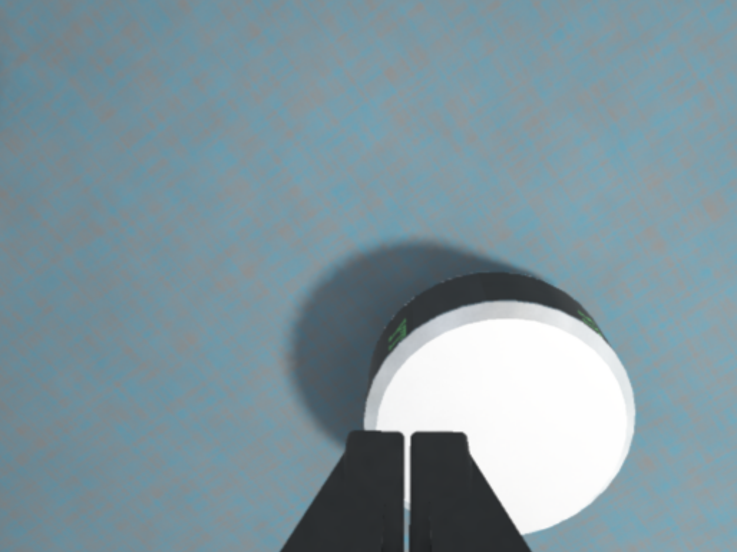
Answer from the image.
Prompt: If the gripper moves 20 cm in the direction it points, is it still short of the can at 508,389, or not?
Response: Nope

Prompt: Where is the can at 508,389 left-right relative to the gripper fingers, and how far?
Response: Right 3.0 cm

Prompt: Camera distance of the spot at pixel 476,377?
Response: About 20.9 cm

